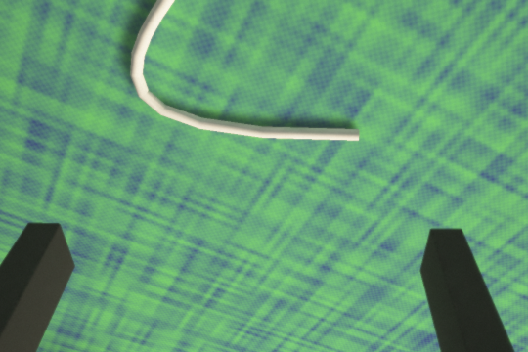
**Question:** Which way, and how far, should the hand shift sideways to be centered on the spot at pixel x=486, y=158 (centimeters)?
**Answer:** right by 9.4 centimeters

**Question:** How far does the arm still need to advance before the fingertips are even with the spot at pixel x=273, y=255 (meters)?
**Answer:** roughly 0.097 meters

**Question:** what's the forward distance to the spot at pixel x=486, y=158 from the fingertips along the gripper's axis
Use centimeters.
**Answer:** roughly 9.2 centimeters

